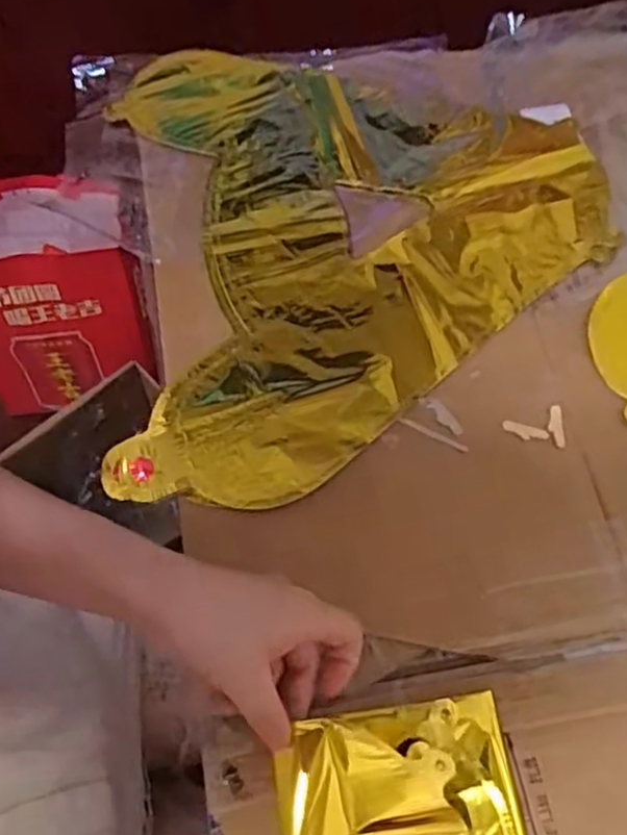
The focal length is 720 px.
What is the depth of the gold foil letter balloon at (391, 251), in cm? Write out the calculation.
Endpoints: (106, 119), (570, 119)
Physical size ≈ 32.3 cm
Size in the image = 570 − 106 = 464 px
Distance = focal length × physical size ÷ size in the image = 720 × 32.3 ÷ 464 = 50.1 cm
